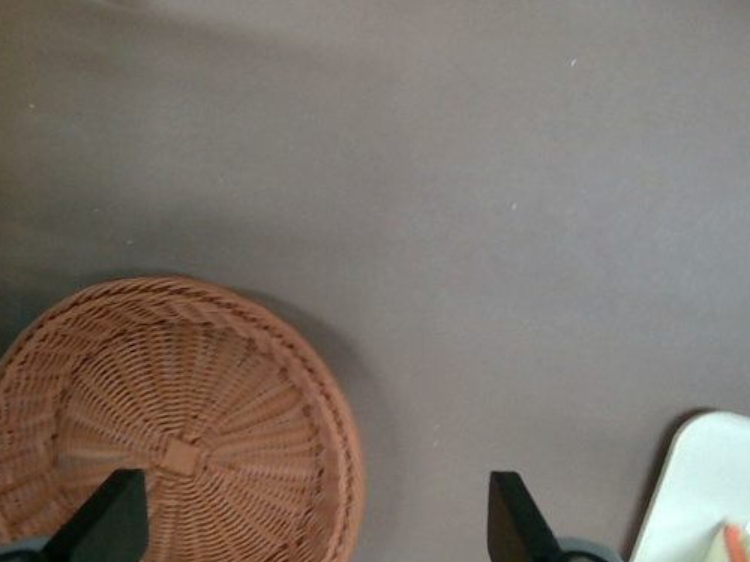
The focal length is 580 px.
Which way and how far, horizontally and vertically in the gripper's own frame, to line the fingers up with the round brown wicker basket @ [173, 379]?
left 0.137 meters / down 0.065 meters
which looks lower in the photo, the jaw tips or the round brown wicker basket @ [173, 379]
the jaw tips
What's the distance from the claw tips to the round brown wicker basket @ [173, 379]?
0.323 meters
